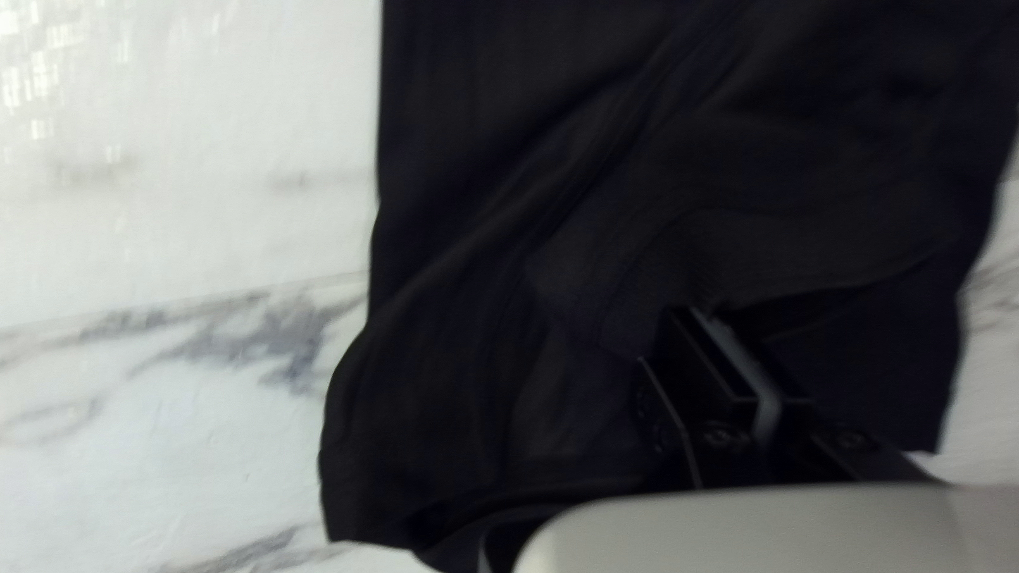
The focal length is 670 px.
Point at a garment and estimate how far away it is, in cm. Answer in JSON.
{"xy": [728, 157], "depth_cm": 22.4}
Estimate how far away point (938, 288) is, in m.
0.263
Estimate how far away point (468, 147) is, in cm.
22.7
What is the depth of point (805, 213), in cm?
22.9
